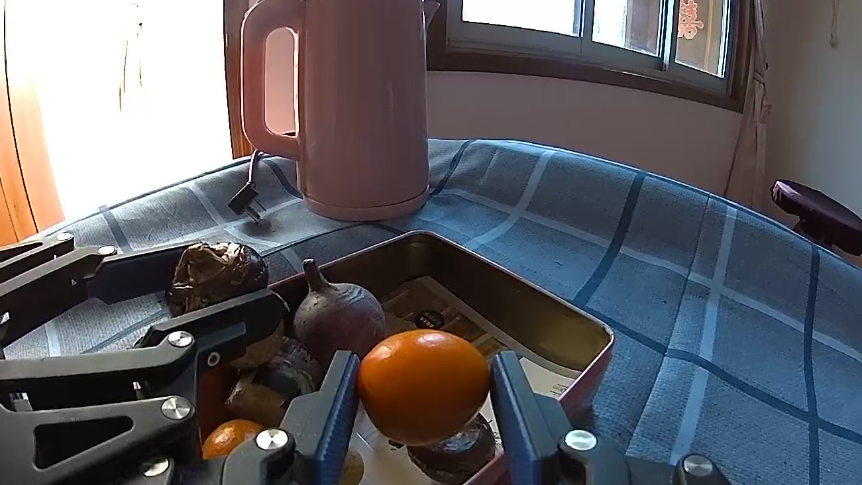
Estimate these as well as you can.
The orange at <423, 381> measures 3.6 centimeters across.
